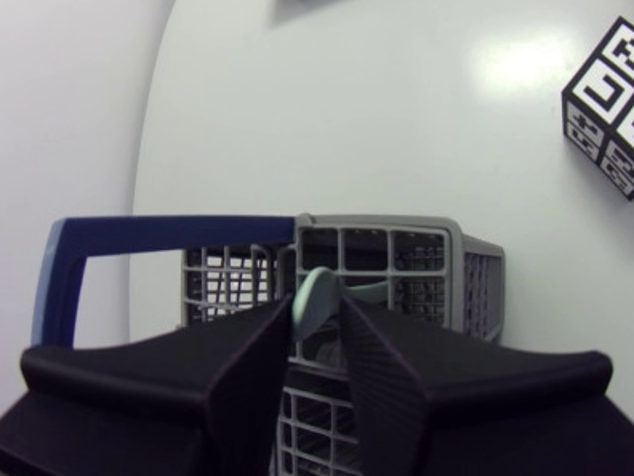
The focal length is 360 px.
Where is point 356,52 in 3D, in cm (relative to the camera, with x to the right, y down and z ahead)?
(3.3, -15.4, 27.3)

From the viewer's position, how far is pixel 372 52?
262 millimetres

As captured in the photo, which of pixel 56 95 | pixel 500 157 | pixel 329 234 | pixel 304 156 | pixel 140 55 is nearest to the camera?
pixel 329 234

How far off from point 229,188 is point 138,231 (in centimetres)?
27.8

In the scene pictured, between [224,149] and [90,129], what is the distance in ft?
0.901

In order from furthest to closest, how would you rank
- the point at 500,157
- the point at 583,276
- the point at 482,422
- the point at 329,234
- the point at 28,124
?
1. the point at 28,124
2. the point at 500,157
3. the point at 583,276
4. the point at 329,234
5. the point at 482,422

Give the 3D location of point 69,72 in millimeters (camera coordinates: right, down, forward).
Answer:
(-382, -245, 420)

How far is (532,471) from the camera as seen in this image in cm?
3.1

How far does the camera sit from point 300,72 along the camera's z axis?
12.15 inches

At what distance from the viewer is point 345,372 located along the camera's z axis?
12.1cm

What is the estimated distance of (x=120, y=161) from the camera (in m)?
0.506

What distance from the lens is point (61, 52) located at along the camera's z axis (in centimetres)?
40.1

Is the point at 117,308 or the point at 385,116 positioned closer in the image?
the point at 385,116

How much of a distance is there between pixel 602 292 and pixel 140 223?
223 mm

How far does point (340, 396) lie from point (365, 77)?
0.770ft

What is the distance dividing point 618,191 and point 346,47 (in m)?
0.238

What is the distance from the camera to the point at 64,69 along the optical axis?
412 millimetres

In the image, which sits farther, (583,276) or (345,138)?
(345,138)

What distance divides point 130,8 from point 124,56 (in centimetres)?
10.1

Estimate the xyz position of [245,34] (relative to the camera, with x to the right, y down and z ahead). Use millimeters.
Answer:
(-83, -235, 368)

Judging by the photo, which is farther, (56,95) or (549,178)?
(56,95)

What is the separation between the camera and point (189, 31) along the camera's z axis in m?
0.459

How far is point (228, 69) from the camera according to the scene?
38.0cm
